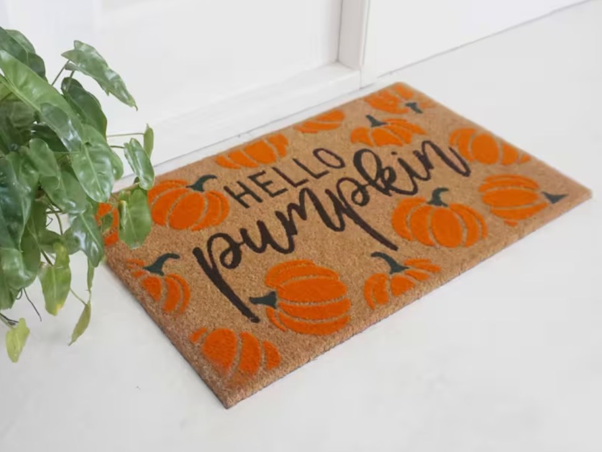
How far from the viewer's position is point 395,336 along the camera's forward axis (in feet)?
4.24

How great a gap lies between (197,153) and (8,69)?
2.90ft

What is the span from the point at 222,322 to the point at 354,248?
323 mm

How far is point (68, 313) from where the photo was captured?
1298 mm

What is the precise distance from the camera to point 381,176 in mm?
1621

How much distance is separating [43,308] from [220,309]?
1.07 ft

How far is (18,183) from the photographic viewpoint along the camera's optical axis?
0.85 m

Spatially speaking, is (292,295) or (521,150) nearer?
(292,295)

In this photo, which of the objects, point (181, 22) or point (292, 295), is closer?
point (292, 295)

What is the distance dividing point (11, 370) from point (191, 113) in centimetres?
75

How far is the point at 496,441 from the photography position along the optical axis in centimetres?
114

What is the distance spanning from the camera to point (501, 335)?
4.27 ft

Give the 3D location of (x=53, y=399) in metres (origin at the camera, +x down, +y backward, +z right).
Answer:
(0.29, -1.16, -0.41)

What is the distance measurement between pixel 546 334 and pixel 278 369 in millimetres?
509

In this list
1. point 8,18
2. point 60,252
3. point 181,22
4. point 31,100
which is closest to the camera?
point 31,100

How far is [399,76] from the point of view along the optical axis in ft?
6.60

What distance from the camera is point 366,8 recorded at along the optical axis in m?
1.81

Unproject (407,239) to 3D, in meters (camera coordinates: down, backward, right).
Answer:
(0.03, -1.46, 0.22)

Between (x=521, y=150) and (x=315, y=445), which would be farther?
(x=521, y=150)

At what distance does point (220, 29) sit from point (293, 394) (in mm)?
902

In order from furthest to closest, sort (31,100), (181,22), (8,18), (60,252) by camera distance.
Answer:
(181,22) → (8,18) → (60,252) → (31,100)

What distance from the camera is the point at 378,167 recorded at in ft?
5.40

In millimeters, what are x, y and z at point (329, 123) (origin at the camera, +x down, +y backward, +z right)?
(-260, -1788, 71)
